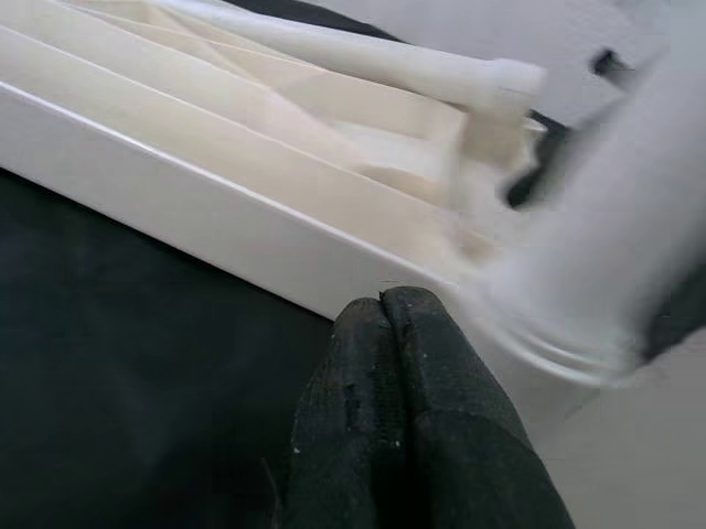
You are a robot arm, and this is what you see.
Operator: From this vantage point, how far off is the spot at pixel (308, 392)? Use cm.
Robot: 7.0 cm
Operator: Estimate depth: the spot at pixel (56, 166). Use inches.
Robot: 7.1 in
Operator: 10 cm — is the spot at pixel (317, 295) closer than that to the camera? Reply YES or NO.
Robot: NO
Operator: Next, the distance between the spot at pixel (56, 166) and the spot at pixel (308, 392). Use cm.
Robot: 17.0 cm
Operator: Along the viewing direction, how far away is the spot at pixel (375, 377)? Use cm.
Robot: 6.5 cm
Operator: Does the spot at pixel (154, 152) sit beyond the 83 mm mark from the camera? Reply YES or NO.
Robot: YES
